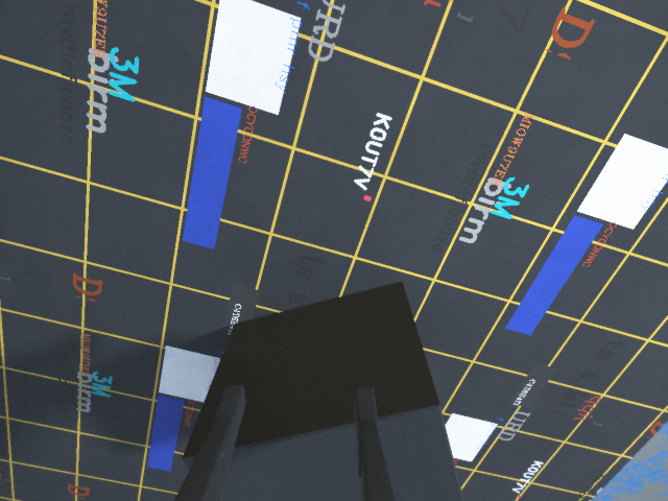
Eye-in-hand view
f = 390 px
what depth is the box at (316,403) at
6.1 inches.
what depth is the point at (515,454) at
10.9 inches.
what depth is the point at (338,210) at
7.8 inches.
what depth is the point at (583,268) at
8.3 inches.
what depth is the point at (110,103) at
6.9 inches.
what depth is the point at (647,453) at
53.2 inches.
